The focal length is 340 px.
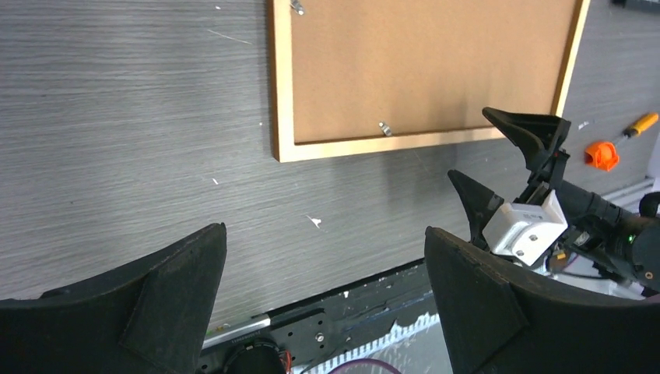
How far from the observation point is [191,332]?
0.110 m

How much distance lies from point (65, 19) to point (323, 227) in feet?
0.947

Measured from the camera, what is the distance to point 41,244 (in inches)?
10.74

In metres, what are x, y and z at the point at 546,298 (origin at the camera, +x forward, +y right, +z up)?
(0.066, 0.043, -0.022)

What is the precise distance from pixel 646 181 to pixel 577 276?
0.922 feet

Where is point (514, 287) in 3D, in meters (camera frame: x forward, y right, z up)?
(0.077, 0.043, -0.023)

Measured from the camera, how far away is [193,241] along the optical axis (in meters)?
0.115

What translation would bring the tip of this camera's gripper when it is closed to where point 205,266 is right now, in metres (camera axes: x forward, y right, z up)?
(-0.028, -0.043, -0.010)

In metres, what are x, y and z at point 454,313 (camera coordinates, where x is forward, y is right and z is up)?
(0.112, 0.042, -0.041)

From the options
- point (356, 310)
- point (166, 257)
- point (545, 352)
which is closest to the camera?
point (545, 352)

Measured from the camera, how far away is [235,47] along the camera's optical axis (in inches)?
11.42

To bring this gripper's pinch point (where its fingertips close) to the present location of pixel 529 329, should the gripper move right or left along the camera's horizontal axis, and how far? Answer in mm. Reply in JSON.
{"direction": "right", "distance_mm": 45}

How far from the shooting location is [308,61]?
312mm

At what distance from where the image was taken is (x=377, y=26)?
0.332m

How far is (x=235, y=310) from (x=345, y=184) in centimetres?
18.8

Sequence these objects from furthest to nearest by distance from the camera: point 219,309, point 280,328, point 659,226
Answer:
point 280,328
point 219,309
point 659,226

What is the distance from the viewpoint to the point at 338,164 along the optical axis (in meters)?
0.374

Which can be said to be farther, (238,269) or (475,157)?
(475,157)

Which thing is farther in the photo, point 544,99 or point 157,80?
point 544,99

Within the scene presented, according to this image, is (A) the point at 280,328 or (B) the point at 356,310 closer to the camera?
(A) the point at 280,328

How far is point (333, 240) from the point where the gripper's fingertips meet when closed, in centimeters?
25.9

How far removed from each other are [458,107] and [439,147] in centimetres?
5.4

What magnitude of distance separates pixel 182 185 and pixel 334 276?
215 millimetres

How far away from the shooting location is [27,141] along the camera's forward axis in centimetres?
24.8

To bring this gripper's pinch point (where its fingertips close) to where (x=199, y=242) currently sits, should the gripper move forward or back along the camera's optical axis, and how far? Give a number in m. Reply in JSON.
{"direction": "back", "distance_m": 0.031}

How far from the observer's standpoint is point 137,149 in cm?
28.2

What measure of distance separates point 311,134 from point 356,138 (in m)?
0.053
